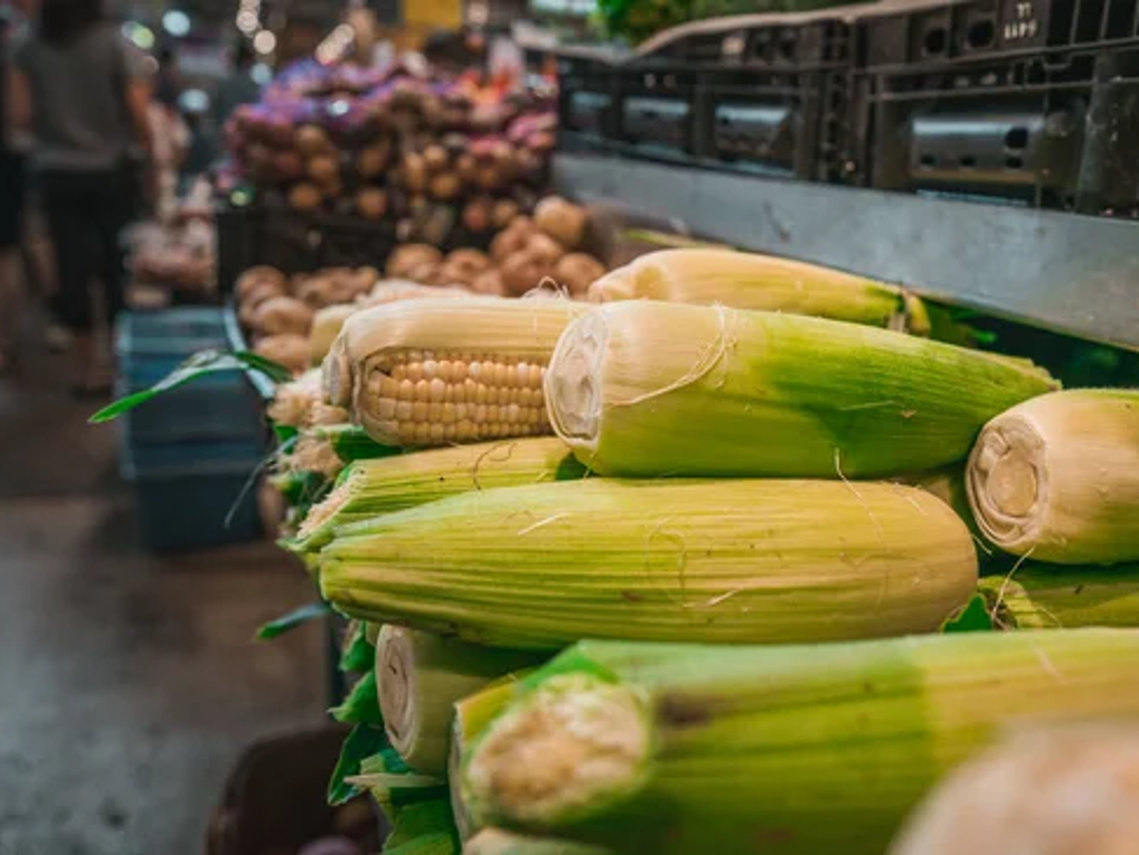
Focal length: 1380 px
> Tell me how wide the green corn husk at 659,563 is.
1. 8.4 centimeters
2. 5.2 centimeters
2
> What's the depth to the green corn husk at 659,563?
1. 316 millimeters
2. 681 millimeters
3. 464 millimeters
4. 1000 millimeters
3
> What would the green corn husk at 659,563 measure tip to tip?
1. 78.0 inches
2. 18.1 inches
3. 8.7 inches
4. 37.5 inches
3
